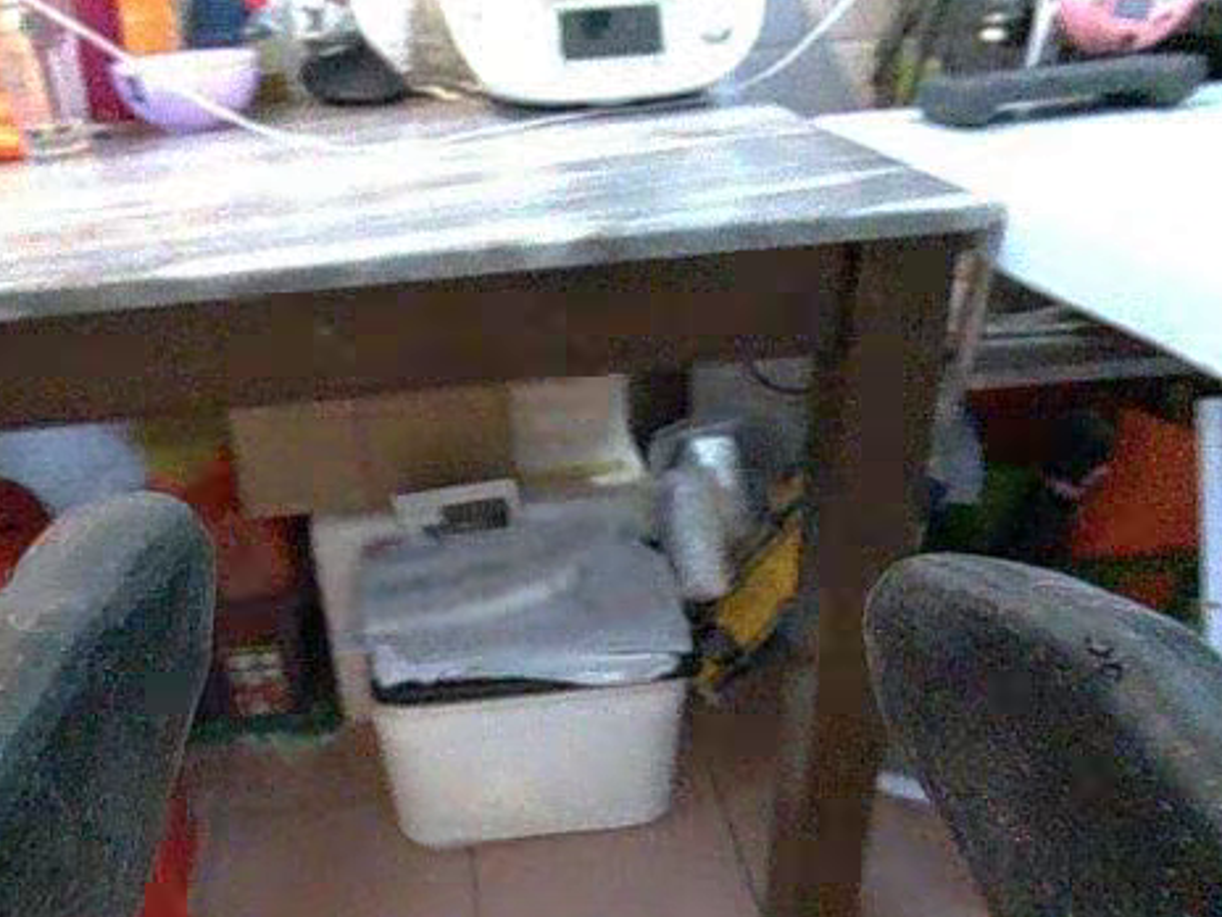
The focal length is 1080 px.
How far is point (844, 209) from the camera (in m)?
0.605
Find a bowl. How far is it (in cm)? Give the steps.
Location: (222, 75)
Edges: (121, 96), (255, 85)
Size in the image = √((255 - 121)² + (96 - 85)²) = 134 px
Real size ≈ 12.3 cm
Distance from the camera = focal length × real size / size in the image = 1080 × 12.3 / 134 = 99.1 cm
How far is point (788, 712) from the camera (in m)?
0.866
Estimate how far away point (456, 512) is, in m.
1.144
